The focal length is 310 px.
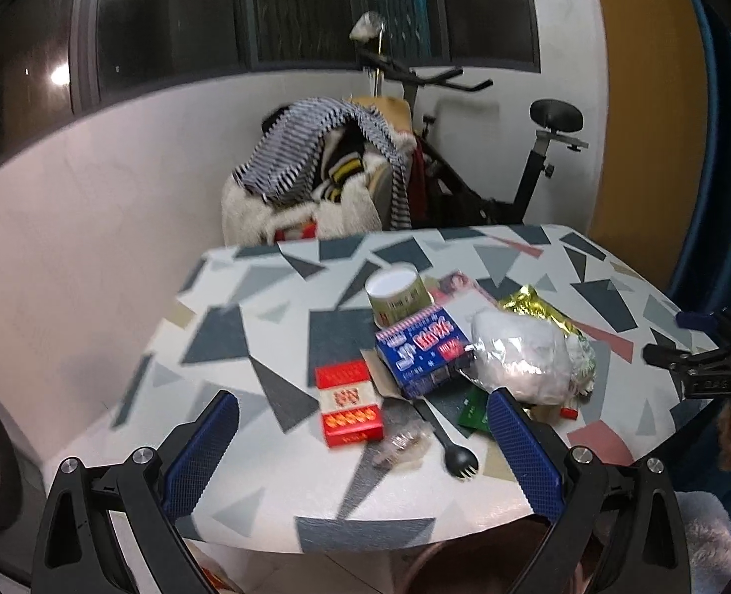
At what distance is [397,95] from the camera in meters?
1.38

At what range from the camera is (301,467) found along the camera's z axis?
0.831 feet

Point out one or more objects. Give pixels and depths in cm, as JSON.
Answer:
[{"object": "red box", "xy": [348, 404], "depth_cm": 28.6}, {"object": "black spork", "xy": [449, 447], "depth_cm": 25.9}, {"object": "patterned table", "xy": [243, 350], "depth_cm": 38.9}, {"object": "blue box", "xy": [424, 350], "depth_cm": 30.8}, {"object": "exercise bike", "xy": [535, 161], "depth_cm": 90.8}, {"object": "paper cup", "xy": [395, 295], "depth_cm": 36.8}]

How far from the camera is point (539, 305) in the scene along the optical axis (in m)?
0.37

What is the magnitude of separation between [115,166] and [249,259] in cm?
64.1

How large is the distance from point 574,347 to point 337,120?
0.84 m

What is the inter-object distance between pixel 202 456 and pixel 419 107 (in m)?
1.65

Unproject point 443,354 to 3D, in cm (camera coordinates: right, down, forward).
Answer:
(7.8, 5.7, 29.6)

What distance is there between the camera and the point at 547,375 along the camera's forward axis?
0.24 meters

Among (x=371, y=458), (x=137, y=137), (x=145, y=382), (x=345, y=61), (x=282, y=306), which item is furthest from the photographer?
(x=345, y=61)

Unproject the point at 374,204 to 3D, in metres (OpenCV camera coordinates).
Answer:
(0.025, -0.242, 0.774)

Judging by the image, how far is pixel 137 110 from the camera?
634 mm

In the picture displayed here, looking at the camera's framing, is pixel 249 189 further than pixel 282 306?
Yes

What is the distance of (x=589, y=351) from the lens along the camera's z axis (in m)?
0.28

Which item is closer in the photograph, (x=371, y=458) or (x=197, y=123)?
(x=371, y=458)

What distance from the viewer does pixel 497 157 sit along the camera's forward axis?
122.2 cm

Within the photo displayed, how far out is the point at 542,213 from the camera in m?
1.20

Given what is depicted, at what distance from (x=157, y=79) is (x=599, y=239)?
1584 millimetres
